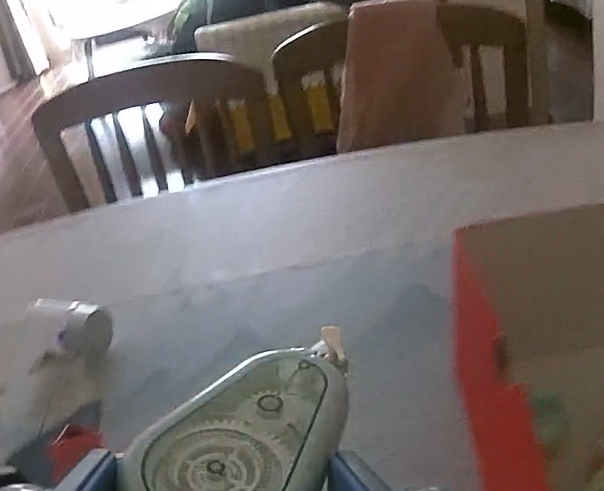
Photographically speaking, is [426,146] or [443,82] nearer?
[426,146]

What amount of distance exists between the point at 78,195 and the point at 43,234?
0.517 metres

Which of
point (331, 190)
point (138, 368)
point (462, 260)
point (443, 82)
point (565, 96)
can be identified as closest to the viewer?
point (462, 260)

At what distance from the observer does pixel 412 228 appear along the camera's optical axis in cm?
51.8

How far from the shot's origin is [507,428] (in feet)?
0.790

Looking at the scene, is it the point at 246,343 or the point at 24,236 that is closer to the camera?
the point at 246,343

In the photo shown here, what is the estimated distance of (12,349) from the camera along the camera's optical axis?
1.583 feet

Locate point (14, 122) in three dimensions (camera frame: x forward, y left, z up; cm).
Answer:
(372.7, 185.5, 85.1)

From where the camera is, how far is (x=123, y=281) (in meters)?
0.532

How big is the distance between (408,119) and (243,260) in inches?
24.54

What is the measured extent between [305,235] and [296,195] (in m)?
0.074

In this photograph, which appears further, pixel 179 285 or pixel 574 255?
pixel 179 285

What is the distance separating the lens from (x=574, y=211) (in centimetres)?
31.8

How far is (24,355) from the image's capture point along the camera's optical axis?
474 mm

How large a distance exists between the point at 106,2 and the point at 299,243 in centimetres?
384.0

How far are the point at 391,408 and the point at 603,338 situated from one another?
0.482 ft

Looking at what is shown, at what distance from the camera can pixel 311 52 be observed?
100.5cm

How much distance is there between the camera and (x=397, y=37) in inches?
39.14

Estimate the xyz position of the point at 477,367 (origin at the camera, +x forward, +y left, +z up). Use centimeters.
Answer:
(30.1, -9.0, -5.9)

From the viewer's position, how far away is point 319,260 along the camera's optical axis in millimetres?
505

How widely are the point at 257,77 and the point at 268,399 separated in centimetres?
87.5

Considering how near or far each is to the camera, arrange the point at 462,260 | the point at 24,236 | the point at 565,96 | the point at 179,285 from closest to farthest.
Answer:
1. the point at 462,260
2. the point at 179,285
3. the point at 24,236
4. the point at 565,96

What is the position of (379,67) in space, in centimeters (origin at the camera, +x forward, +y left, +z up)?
(101.4, -13.4, 30.0)
